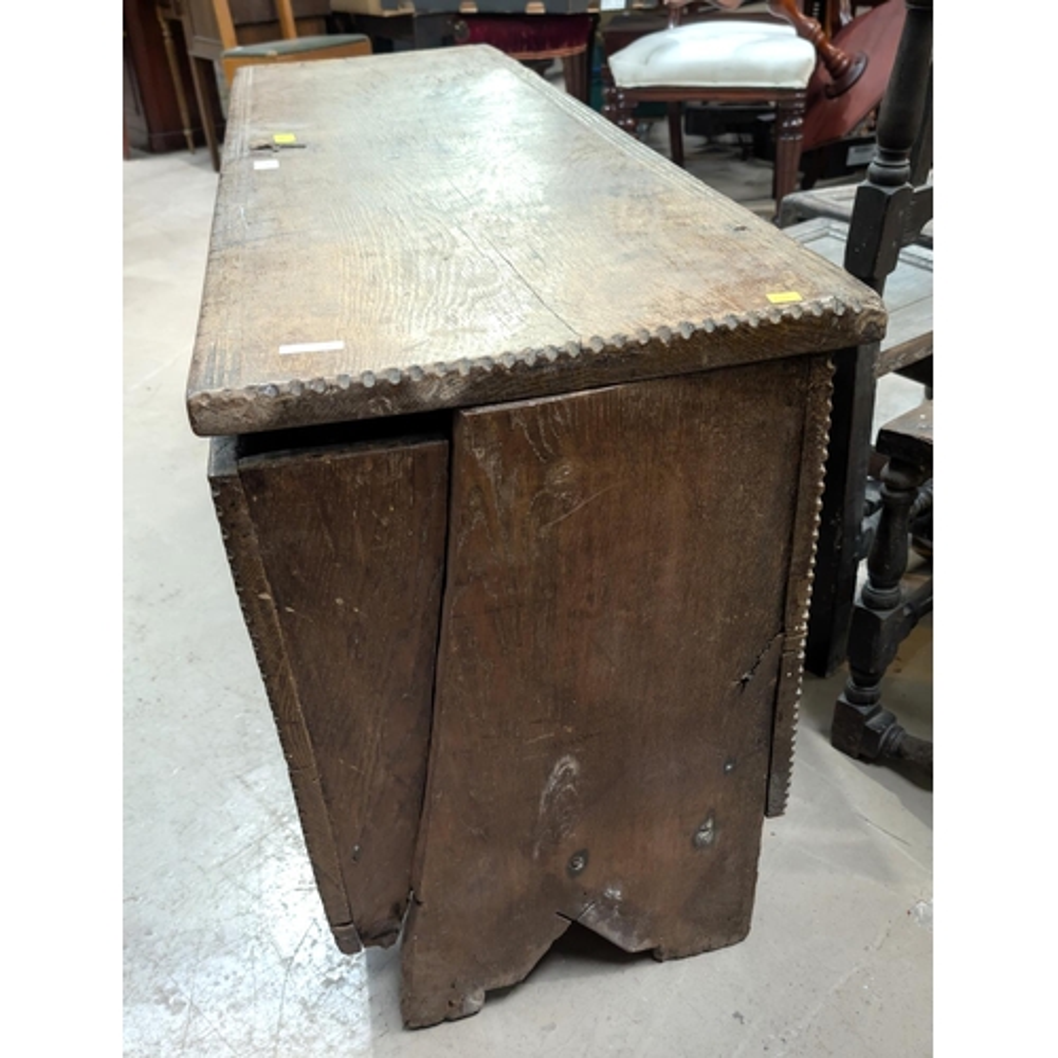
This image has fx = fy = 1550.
Query: Is the hinged lid seen at 475,250 at less than 2000 mm from the camera? Format: JSON
Result: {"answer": true}
Query: Can you tell me whether the carved notched edge seen at 525,367 or point 796,572 is closer to the camera? Format: JSON
Result: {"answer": "carved notched edge seen at 525,367"}
Query: Which is farther from the spot the photo was taken from, point 889,574 or point 375,576? Format: JSON
Result: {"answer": "point 889,574"}
Query: What's the spatial distance between the hinged lid seen at 475,250 and point 375,576 (mm)? Format: JSON
Result: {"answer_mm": 243}
Query: What distance is point 769,335 from the camera at (mm)? Format: JSON
Result: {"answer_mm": 930}
Query: Compute the norm of the vector from point 769,335 to the carved notched edge seen at 525,367. Answer in mm. Format: JSON
Result: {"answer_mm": 152}
